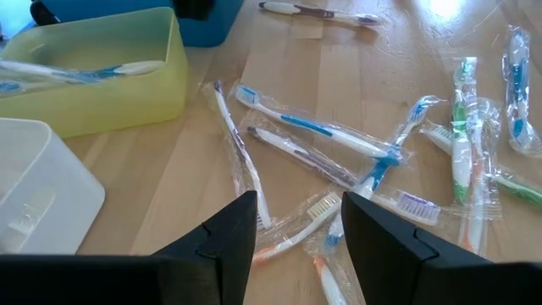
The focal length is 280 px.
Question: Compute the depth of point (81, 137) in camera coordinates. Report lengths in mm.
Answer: 302 millimeters.

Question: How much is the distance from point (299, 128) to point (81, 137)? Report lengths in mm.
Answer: 241 millimeters.

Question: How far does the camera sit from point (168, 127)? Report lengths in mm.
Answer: 298 millimeters.

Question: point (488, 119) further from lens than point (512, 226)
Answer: Yes.

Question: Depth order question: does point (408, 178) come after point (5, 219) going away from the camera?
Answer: Yes.

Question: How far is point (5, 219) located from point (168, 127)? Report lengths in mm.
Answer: 157 millimeters.

